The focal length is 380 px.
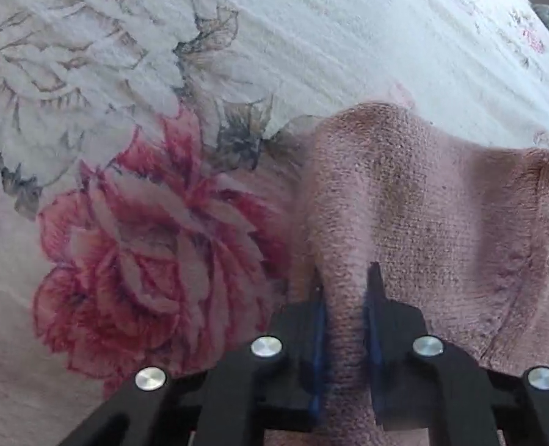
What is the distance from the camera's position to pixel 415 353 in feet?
0.227

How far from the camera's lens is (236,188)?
0.161 meters

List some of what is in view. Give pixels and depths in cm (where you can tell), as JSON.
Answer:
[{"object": "folded pink knit sweater", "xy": [465, 224], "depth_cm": 14.3}, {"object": "floral bedspread", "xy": [37, 28]}]

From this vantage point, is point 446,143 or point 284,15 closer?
point 446,143

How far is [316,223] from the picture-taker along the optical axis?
12.1cm

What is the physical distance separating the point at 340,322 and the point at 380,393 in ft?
0.110

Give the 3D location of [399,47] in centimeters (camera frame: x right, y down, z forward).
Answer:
(9.7, -14.2, 26.5)

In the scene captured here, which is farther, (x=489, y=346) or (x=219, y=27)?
(x=219, y=27)

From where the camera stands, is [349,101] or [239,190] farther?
[349,101]

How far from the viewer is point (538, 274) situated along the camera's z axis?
13.5 cm

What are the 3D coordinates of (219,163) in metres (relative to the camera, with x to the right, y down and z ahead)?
(-0.024, -0.026, 0.161)

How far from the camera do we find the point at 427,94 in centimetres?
26.5

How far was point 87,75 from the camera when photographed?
14.0 centimetres

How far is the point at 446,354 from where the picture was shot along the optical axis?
67 mm

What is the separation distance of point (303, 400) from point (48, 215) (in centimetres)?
11.0

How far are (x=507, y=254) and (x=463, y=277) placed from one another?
2.7 centimetres

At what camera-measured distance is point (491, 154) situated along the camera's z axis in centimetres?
16.1

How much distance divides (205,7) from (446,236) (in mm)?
171
